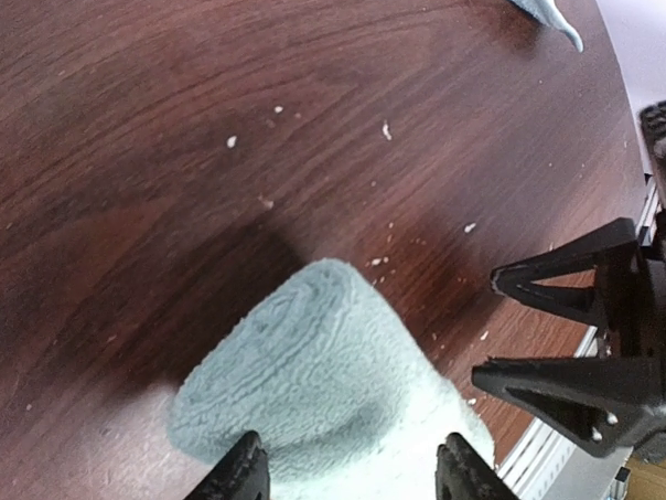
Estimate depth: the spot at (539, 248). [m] The camera is 0.221 meters from the spot at (539, 248).
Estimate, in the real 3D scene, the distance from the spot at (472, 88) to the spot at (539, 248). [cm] Somewhere around 11.5 centimeters.
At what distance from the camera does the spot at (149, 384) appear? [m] About 0.112 meters from the camera.
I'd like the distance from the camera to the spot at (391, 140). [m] 0.154 meters or so.
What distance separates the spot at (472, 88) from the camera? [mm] About 178 millimeters from the camera.
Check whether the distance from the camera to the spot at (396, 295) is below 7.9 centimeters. Nope
